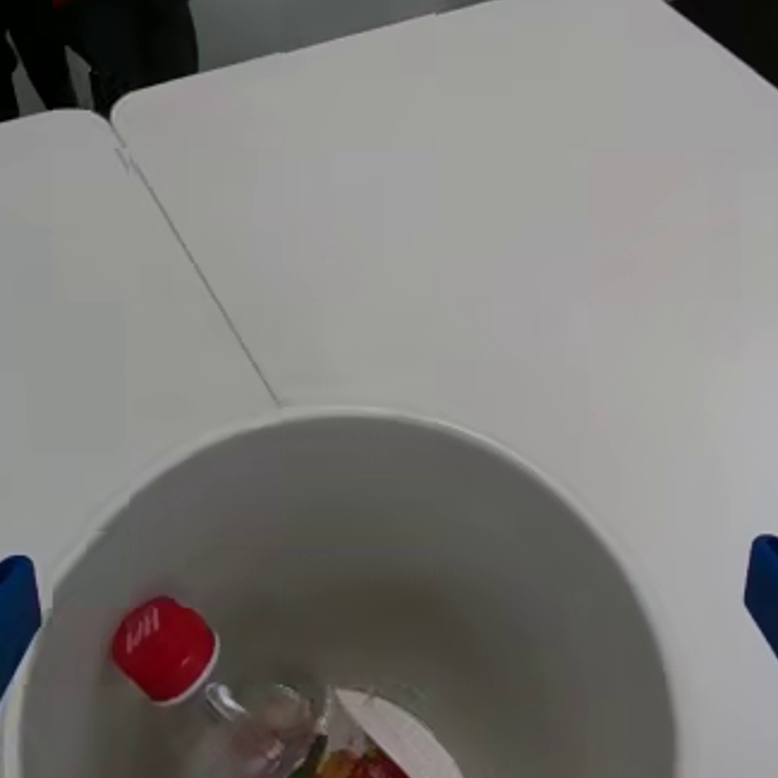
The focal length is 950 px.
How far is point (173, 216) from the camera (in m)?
0.730
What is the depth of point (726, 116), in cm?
88.2
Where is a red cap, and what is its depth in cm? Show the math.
Pixel: (163, 649)
Endpoints: (131, 613), (200, 682)
Size in the image = sqrt((200 - 131)^2 + (682 - 613)^2) = 98 px
True size: about 3.5 cm
Depth = focal length * true size / size in the image = 950 * 3.5 / 98 = 33.9 cm
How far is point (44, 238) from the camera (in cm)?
70.4
